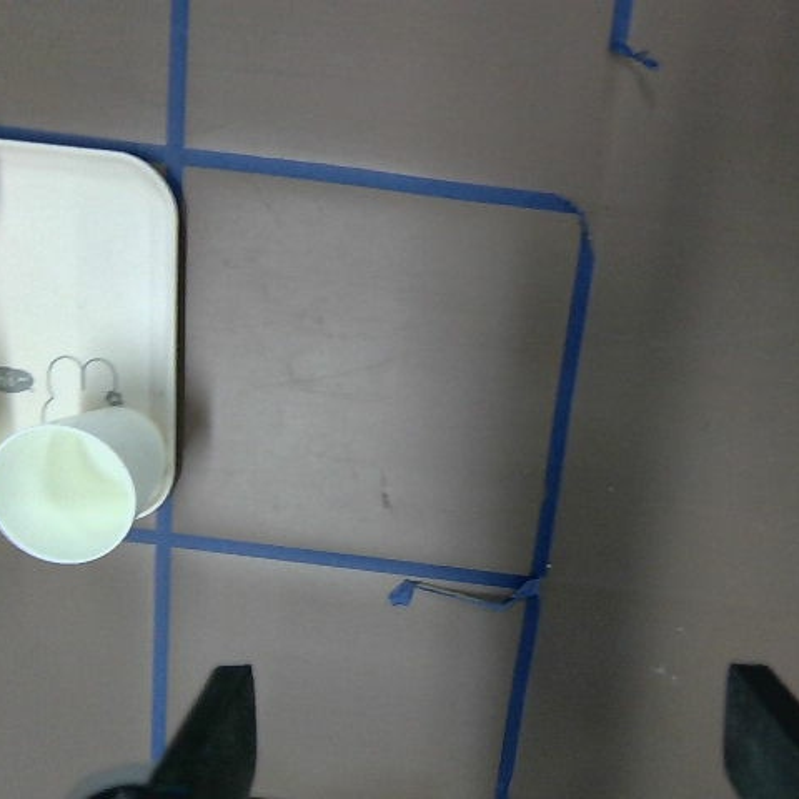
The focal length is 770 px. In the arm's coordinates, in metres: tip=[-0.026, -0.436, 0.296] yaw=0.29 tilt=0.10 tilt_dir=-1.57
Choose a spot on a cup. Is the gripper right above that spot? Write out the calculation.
Cup: pixel (72, 481)
Going straight down, the gripper lands at: (475, 388)
Offset right in the picture ~ -0.248 m
Offset up in the picture ~ -0.050 m
Picture right, in the arm's axes = (cos(yaw), sin(yaw)) = (cos(0.29), sin(0.29)) = (0.958, 0.286)
Picture up, in the arm's axes = (-sin(yaw), cos(yaw)) = (-0.286, 0.958)
Move = offset right * picture right + offset up * picture up = -0.248 * (0.958, 0.286) + (-0.050) * (-0.286, 0.958) = (-0.223, -0.119) m
New position = tip + move = (-0.026, -0.436) + (-0.223, -0.119) = (-0.249, -0.555) m
Length of the move = sqrt((-0.223)**2 + (-0.119)**2) = 0.253 m
Lined up (within 0.02 m)? 0.253 >= 0.02, so no
